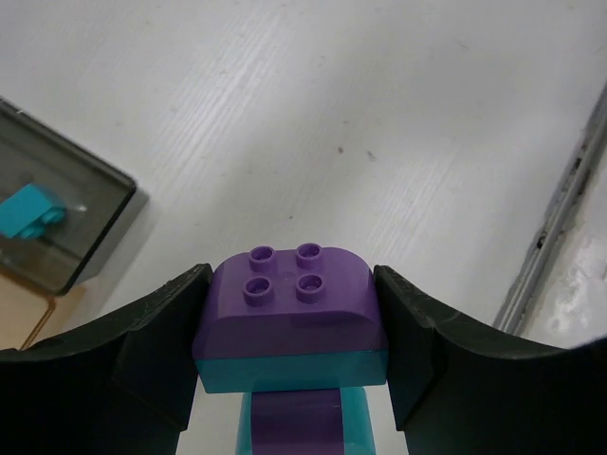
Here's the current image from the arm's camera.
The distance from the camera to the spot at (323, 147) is 30.9 centimeters.
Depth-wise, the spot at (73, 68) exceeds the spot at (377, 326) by 15.6 centimeters.
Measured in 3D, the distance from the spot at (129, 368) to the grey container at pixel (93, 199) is 22.7 centimeters.
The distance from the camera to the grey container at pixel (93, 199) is 26.8 centimeters.
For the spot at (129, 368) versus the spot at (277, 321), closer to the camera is the spot at (129, 368).
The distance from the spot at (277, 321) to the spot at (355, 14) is 30.2 centimeters.
